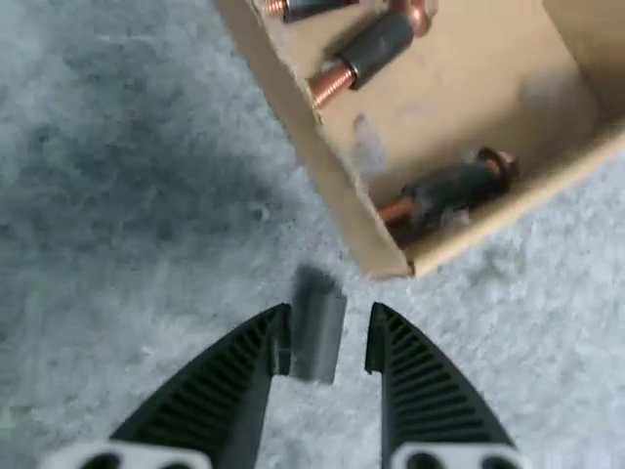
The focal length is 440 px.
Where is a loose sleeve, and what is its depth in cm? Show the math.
Pixel: (318, 342)
Edges: (310, 381), (323, 270)
Size in the image = sqrt((323 - 310)**2 + (381 - 270)**2) = 112 px
Physical size ~ 4.4 cm
Depth = focal length * physical size / size in the image = 440 * 4.4 / 112 = 17.3 cm
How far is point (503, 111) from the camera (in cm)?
21.4
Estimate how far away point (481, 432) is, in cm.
8.1
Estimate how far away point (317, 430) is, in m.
0.176
